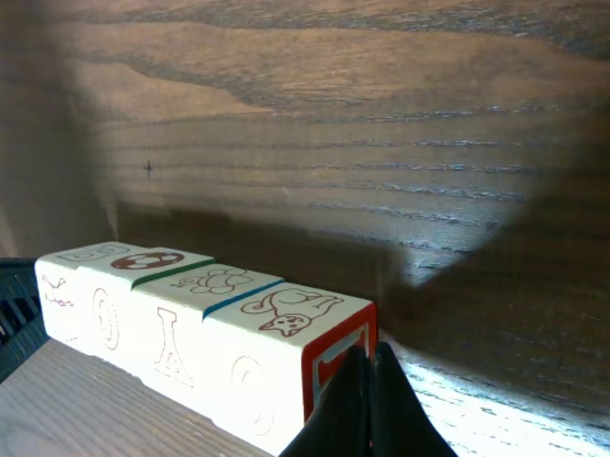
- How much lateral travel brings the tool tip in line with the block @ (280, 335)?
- Looks like 1.7 centimetres left.
